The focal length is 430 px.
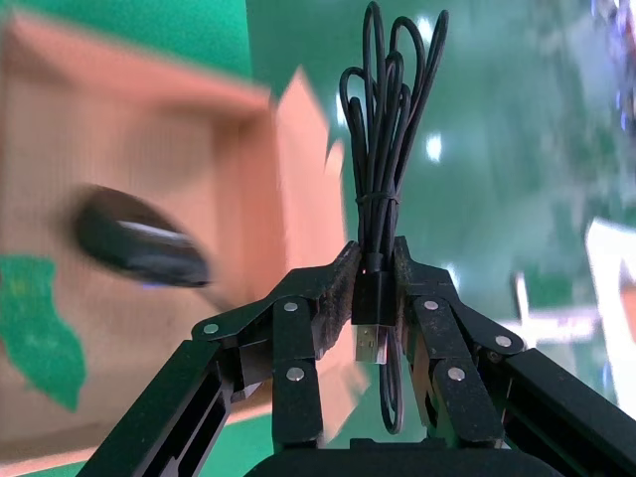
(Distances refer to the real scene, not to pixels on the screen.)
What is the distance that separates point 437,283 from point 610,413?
0.05 meters

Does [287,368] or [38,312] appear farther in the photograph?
[38,312]

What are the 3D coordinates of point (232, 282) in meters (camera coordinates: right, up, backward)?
(-0.067, -0.035, -0.345)

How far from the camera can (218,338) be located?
0.10m

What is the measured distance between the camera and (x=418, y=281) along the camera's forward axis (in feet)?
0.40

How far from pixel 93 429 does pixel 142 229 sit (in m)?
0.12

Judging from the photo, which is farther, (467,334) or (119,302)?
(119,302)

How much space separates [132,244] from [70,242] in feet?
0.16

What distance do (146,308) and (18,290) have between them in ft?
0.24

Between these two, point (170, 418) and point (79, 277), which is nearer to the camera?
point (170, 418)

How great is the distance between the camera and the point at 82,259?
286 millimetres

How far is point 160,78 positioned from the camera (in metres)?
0.32

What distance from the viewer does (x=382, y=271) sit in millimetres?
145

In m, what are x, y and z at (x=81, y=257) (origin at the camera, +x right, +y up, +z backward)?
(-0.151, -0.012, -0.286)

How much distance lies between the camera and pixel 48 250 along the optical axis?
0.905 ft

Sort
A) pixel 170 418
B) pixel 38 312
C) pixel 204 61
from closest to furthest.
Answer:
pixel 170 418, pixel 38 312, pixel 204 61

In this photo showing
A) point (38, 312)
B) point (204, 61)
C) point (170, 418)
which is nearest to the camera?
point (170, 418)

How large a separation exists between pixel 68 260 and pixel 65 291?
0.02 meters

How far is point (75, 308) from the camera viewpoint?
0.908 feet

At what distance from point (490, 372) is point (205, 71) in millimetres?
361

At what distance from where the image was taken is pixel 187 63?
37.1cm

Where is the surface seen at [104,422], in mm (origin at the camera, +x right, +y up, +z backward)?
(-131, -114, -273)

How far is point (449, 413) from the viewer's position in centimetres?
7.4
